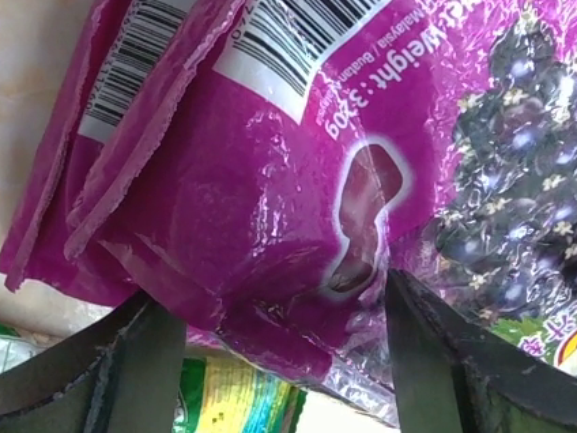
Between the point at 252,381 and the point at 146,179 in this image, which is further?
the point at 252,381

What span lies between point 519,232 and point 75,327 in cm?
14.8

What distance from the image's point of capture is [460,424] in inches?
3.38

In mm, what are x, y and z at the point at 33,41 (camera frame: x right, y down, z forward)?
(-81, -56, 185)

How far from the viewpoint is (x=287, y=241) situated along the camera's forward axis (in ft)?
0.38

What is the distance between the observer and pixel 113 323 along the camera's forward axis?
0.11 m

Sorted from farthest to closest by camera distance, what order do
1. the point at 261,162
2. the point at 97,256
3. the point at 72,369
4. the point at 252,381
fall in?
1. the point at 252,381
2. the point at 97,256
3. the point at 261,162
4. the point at 72,369

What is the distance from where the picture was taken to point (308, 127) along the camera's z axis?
11.8cm

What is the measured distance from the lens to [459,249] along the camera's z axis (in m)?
0.16

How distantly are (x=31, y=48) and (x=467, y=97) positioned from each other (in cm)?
13.5

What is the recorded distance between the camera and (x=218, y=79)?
11.1 centimetres

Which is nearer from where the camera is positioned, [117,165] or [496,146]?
[117,165]

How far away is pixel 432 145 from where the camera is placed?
0.14 metres

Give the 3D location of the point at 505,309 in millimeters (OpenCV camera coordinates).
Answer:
(65, 28, 177)

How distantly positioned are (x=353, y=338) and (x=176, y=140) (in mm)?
64

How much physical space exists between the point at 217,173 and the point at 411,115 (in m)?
0.05

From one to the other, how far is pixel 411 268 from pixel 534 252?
0.151 ft

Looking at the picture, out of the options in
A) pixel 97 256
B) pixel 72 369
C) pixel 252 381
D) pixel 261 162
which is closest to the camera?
pixel 72 369

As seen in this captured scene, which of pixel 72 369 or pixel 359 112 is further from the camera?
pixel 359 112

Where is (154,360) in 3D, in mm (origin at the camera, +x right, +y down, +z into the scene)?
(-25, 27, 109)

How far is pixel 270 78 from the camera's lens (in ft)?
0.37

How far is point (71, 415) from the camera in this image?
6.9cm

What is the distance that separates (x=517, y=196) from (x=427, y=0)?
64 mm
